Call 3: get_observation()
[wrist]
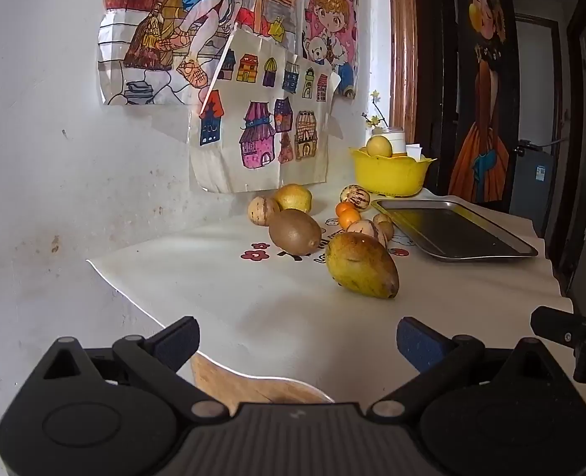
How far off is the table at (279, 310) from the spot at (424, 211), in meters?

Approximately 0.440 m.

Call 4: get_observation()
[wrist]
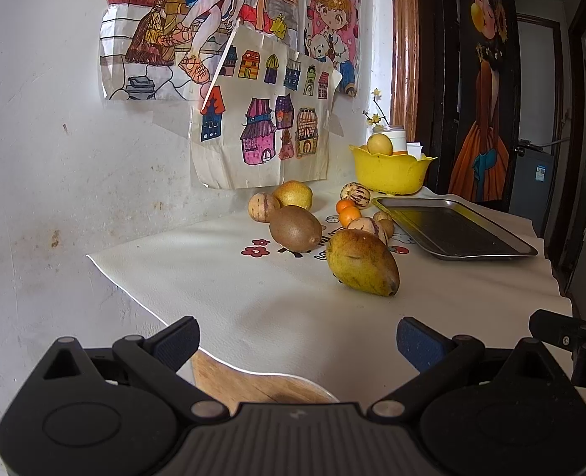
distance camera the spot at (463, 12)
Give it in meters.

Maybe 0.816 m.

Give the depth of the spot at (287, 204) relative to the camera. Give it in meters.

Roughly 0.478 m from the viewpoint.

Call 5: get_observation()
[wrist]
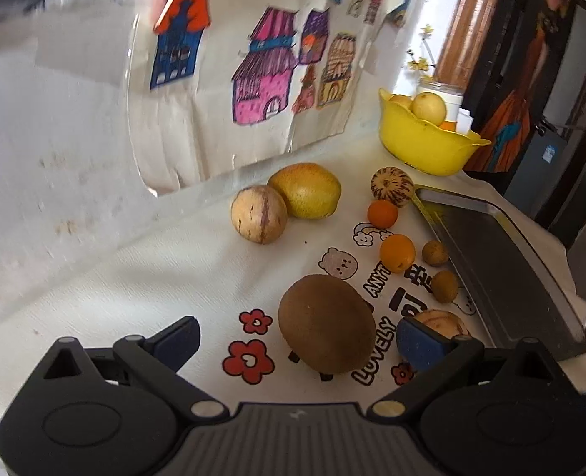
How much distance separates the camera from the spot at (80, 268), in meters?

The depth is 0.184 m.

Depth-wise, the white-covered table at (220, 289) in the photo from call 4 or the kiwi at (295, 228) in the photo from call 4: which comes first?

Should be the white-covered table.

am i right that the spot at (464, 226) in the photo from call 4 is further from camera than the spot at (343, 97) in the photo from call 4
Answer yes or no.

no

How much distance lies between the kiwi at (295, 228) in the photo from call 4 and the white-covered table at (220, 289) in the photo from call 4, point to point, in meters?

That's roughly 0.116 m.

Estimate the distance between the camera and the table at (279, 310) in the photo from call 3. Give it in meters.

0.246 m, roughly.

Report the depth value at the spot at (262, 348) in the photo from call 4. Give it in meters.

The depth is 0.197 m.

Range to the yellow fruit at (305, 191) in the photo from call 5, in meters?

0.275 m from the camera.

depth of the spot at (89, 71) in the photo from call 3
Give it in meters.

Depth: 0.249 m.

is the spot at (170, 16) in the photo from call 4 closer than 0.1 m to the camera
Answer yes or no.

no

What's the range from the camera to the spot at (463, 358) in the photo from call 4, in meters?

Looks like 0.076 m.

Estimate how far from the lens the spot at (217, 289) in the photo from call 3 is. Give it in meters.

It's about 0.271 m away.

